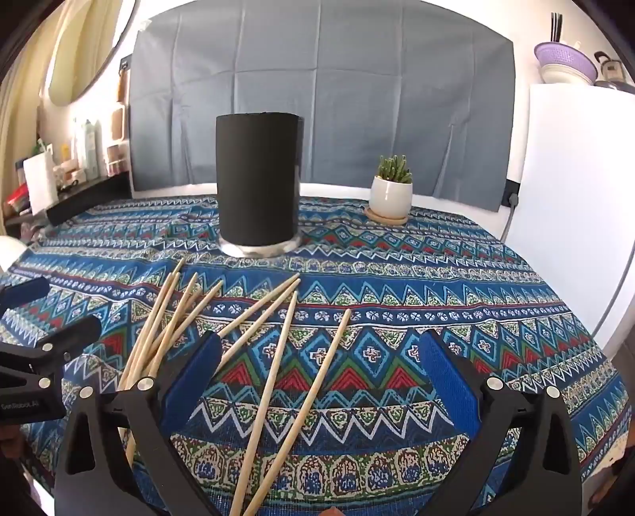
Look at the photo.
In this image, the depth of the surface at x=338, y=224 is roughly 371 mm.
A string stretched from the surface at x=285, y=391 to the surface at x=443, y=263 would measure 259 mm.
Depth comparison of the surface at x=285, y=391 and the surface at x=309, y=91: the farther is the surface at x=309, y=91.
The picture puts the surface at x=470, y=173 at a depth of 560 mm.
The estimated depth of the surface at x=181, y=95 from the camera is 469 mm.
